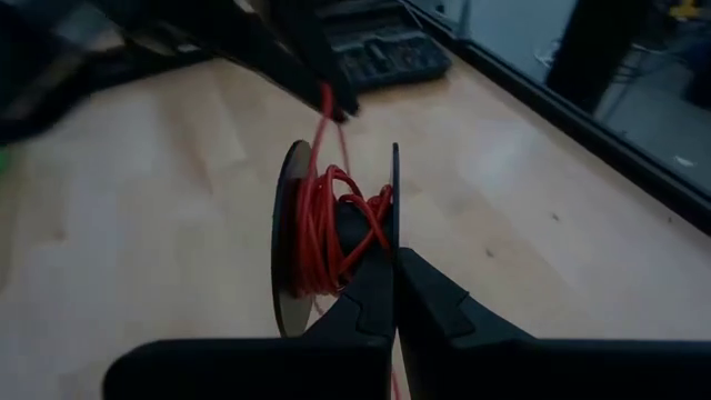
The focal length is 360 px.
What's the camera depth reading for the black two-flanged spool at (353, 228)? (in cm) No need to be exact. Number only. 11
Which one is less deep in the scene, the surface at (196, 226) or the surface at (641, 316)? surface at (641, 316)
Is it more than 110 cm from the camera to the surface at (147, 71)? no
From this vantage point, how far off is the surface at (76, 385)? (in cm) No need to be exact. Number only. 23
Which is nearer in depth, the surface at (379, 33) or the surface at (128, 18)? surface at (128, 18)
The surface at (83, 59): less than 9 cm from camera? no
